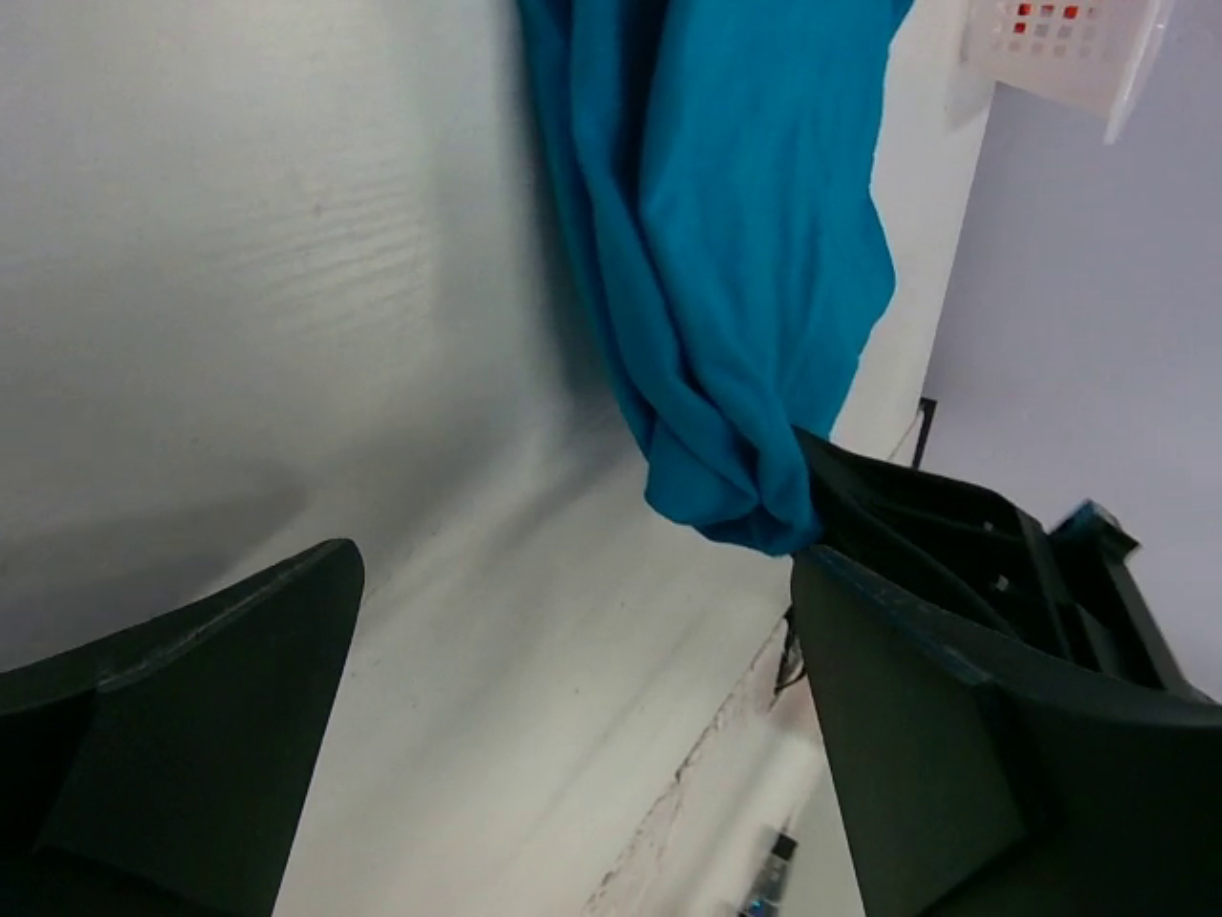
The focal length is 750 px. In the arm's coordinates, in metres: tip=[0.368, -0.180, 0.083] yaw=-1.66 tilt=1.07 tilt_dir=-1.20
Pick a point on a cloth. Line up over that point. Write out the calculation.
Cloth: pixel (711, 125)
Going straight down, the gripper lands at: (378, 484)
Error right in the picture ≈ 0.071 m
Error up in the picture ≈ 0.076 m
Picture right, in the arm's axes = (cos(yaw), sin(yaw)) = (cos(-1.66), sin(-1.66)) = (-0.089, -0.996)
Picture up, in the arm's axes = (-sin(yaw), cos(yaw)) = (0.996, -0.089)
Move = error right * picture right + error up * picture up = 0.071 * (-0.089, -0.996) + 0.076 * (0.996, -0.089) = (0.069, -0.077) m
Goal = tip + move = (0.368, -0.180) + (0.069, -0.077) = (0.437, -0.257) m
Distance to move = sqrt(0.069^2 + (-0.077)^2) = 0.103 m
Lined up before moving (within 0.02 m)? 0.103 >= 0.02, so no
